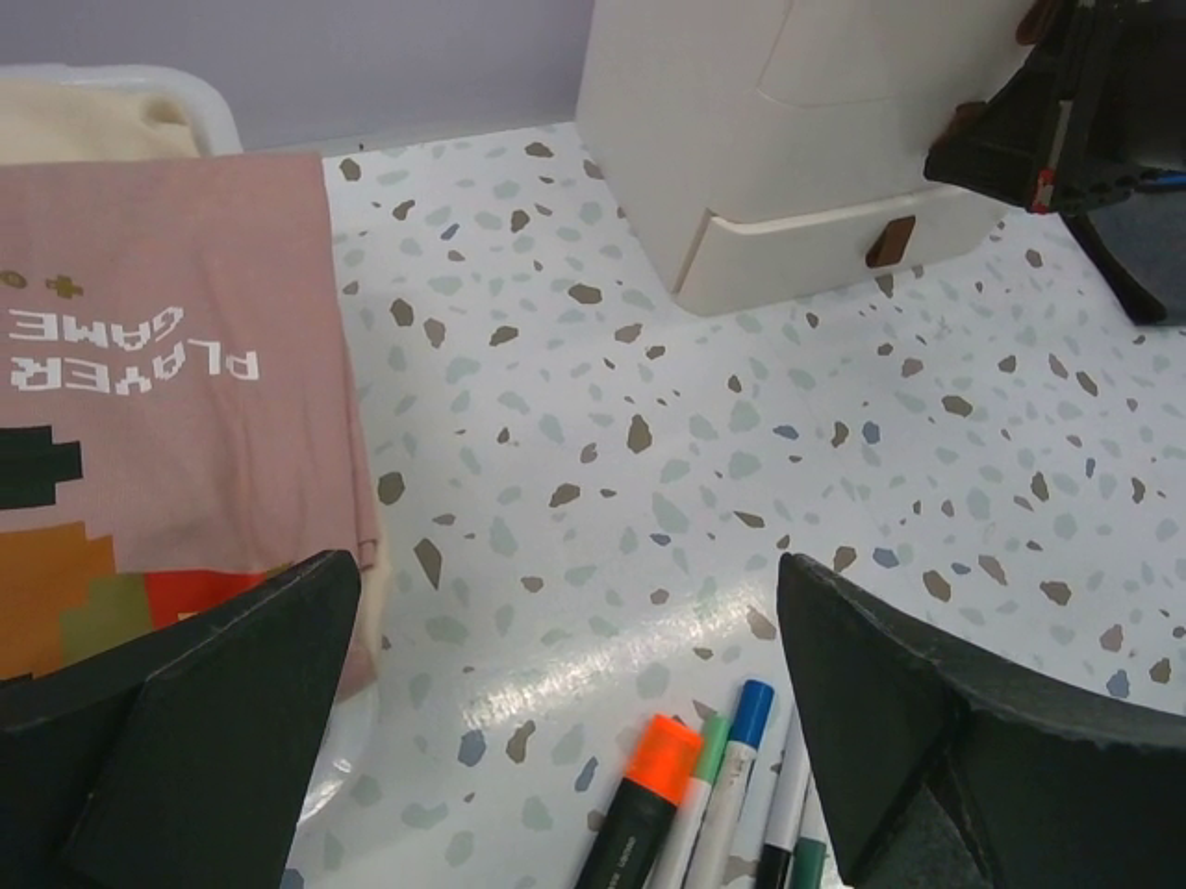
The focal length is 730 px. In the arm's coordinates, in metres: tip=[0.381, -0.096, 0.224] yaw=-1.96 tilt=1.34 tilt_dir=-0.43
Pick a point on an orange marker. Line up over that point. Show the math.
Orange marker: at (640, 815)
Going straight down, the gripper lands at: (512, 721)
Error right in the picture: about 0.056 m
Error up in the picture: about -0.040 m
Picture right, in the arm's axes = (cos(yaw), sin(yaw)) = (cos(-1.96), sin(-1.96)) = (-0.379, -0.925)
Picture up, in the arm's axes = (-sin(yaw), cos(yaw)) = (0.925, -0.379)
Move = error right * picture right + error up * picture up = 0.056 * (-0.379, -0.925) + (-0.040) * (0.925, -0.379) = (-0.058, -0.037) m
New position = tip + move = (0.381, -0.096) + (-0.058, -0.037) = (0.323, -0.133) m
Distance to move = sqrt((-0.058)^2 + (-0.037)^2) = 0.069 m
Lined up already (within 0.02 m)? 0.069 >= 0.02, so no
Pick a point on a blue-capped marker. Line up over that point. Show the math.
Blue-capped marker: at (710, 856)
Going straight down, the gripper lands at: (512, 721)
Error right in the picture: about 0.089 m
Error up in the picture: about -0.056 m
Picture right, in the arm's axes = (cos(yaw), sin(yaw)) = (cos(-1.96), sin(-1.96)) = (-0.379, -0.925)
Picture up, in the arm's axes = (-sin(yaw), cos(yaw)) = (0.925, -0.379)
Move = error right * picture right + error up * picture up = 0.089 * (-0.379, -0.925) + (-0.056) * (0.925, -0.379) = (-0.086, -0.061) m
New position = tip + move = (0.381, -0.096) + (-0.086, -0.061) = (0.295, -0.157) m
Distance to move = sqrt((-0.086)^2 + (-0.061)^2) = 0.105 m
Lined up already (within 0.02 m)? 0.105 >= 0.02, so no
